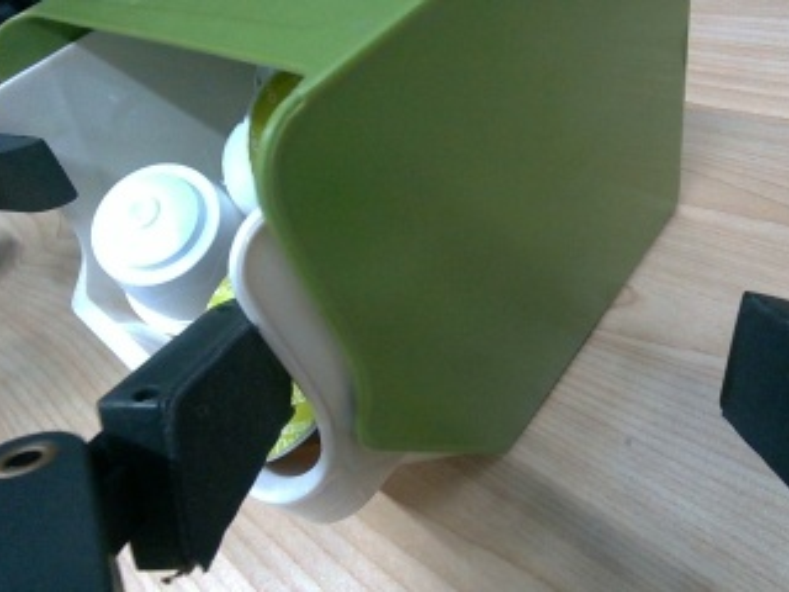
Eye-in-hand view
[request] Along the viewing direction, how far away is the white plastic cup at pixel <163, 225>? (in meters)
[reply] About 0.136m.
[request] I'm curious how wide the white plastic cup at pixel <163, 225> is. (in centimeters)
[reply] About 4.0cm.
